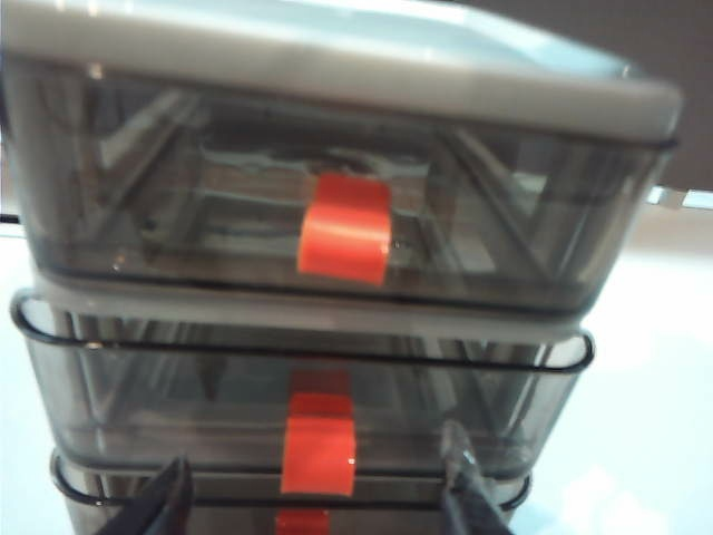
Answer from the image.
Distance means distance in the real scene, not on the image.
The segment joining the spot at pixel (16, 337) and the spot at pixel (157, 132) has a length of 21 centimeters.
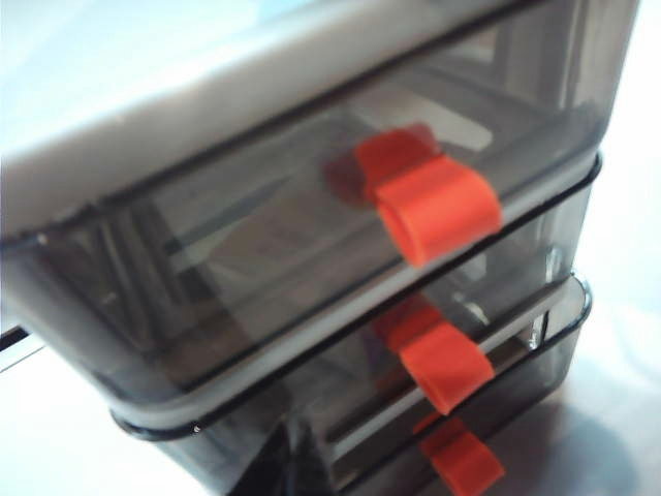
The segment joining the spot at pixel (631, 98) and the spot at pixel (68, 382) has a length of 37 centimeters.
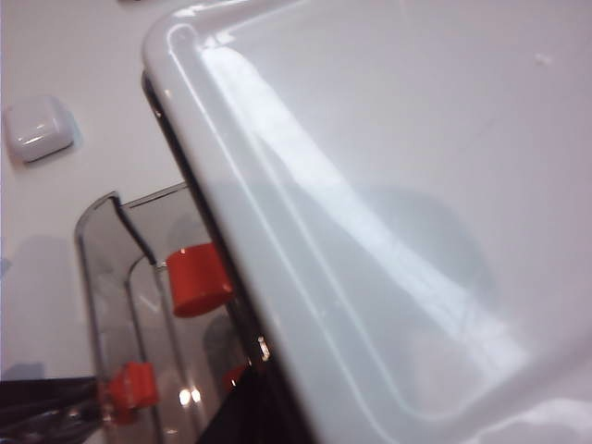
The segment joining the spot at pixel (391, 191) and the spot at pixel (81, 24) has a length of 44 centimeters.
